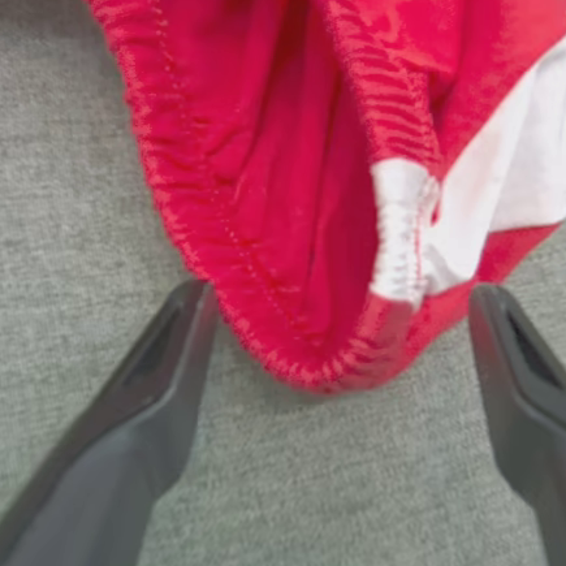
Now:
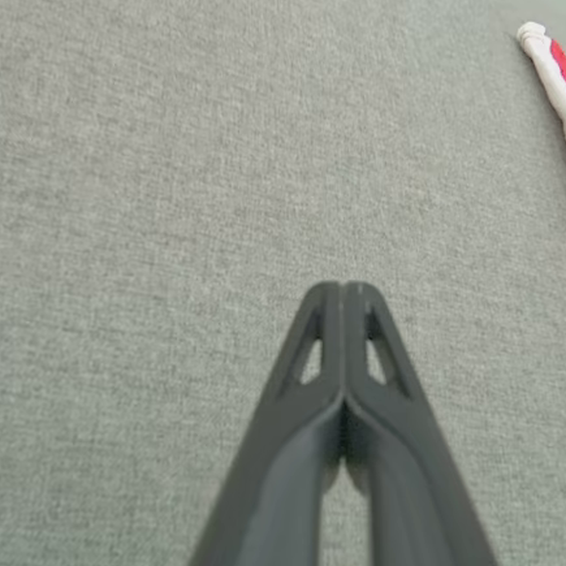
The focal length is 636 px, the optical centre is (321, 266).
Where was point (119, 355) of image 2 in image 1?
out of view
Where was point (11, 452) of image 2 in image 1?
out of view
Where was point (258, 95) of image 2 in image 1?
out of view
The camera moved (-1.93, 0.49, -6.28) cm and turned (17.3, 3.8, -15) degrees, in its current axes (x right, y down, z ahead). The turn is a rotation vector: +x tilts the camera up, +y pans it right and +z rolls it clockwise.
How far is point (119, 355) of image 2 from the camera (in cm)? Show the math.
In image 1: out of view, so can't triangulate
Depth ≈ 15.7 cm
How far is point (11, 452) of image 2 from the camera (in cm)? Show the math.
In image 1: out of view, so can't triangulate
Depth ≈ 13.7 cm
